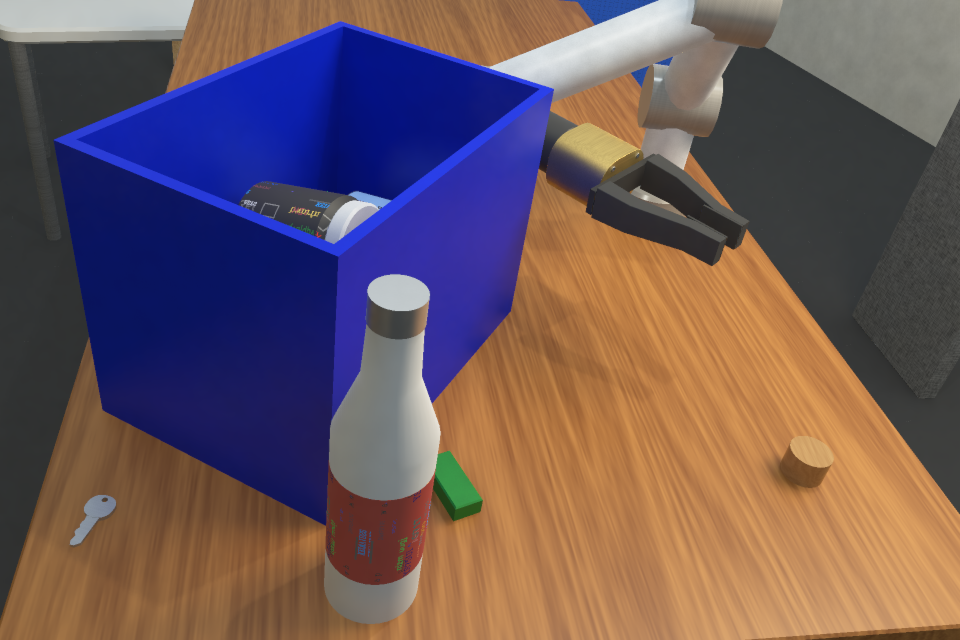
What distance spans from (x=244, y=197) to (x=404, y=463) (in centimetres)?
28.9

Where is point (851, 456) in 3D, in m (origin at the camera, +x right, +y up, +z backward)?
(0.307, -0.113, -0.707)

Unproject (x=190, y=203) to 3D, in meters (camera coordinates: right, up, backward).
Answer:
(-0.162, 0.065, -0.479)

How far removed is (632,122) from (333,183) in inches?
21.59

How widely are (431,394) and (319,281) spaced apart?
9.26 inches

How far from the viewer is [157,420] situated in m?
0.609

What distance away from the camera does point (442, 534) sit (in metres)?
0.588

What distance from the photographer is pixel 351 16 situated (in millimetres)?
1387

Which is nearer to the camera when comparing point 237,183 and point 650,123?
point 237,183

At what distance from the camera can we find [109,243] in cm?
53.0

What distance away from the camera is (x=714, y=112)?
2.938 feet

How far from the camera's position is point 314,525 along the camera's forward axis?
0.580 metres

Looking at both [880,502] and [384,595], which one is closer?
[384,595]

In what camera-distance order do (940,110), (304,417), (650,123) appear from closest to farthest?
(304,417), (650,123), (940,110)

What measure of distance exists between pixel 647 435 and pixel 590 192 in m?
0.203

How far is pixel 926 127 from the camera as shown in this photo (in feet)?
9.746

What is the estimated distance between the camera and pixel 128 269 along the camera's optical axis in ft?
1.756
